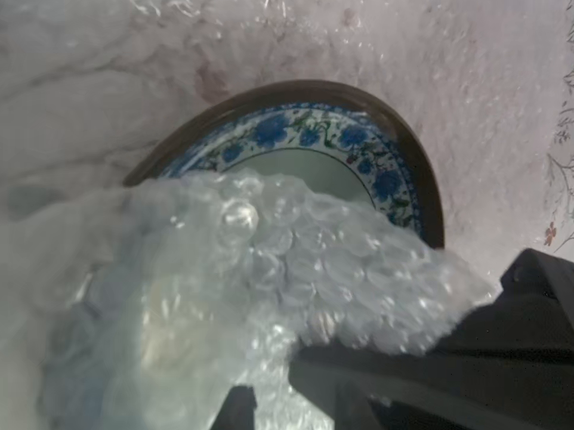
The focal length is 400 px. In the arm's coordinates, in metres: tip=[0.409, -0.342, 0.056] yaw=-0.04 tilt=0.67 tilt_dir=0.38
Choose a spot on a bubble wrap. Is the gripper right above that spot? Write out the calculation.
Bubble wrap: pixel (250, 267)
Going straight down, the gripper lands at: (253, 339)
Offset right in the picture ≈ 0.000 m
Offset up in the picture ≈ 0.021 m
Picture right, in the arm's axes = (cos(yaw), sin(yaw)) = (cos(-0.04), sin(-0.04)) = (0.999, -0.040)
Picture up, in the arm's axes = (-sin(yaw), cos(yaw)) = (0.040, 0.999)
Move = offset right * picture right + offset up * picture up = 0.000 * (0.999, -0.040) + 0.021 * (0.040, 0.999) = (0.001, 0.021) m
New position = tip + move = (0.409, -0.342) + (0.001, 0.021) = (0.410, -0.321) m
Distance to move = sqrt(0.001^2 + 0.021^2) = 0.021 m
Lined up (within 0.02 m)? 0.021 >= 0.02, so no
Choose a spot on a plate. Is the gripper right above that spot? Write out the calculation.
Plate: pixel (314, 130)
Going straight down, the gripper lands at: (253, 339)
Offset right in the picture ≈ 0.029 m
Offset up in the picture ≈ 0.056 m
Picture right, in the arm's axes = (cos(yaw), sin(yaw)) = (cos(-0.04), sin(-0.04)) = (0.999, -0.040)
Picture up, in the arm's axes = (-sin(yaw), cos(yaw)) = (0.040, 0.999)
Move = offset right * picture right + offset up * picture up = 0.029 * (0.999, -0.040) + 0.056 * (0.040, 0.999) = (0.031, 0.055) m
New position = tip + move = (0.409, -0.342) + (0.031, 0.055) = (0.440, -0.287) m
Distance to move = sqrt(0.031^2 + 0.055^2) = 0.063 m
Lined up (within 0.02 m)? 0.063 >= 0.02, so no
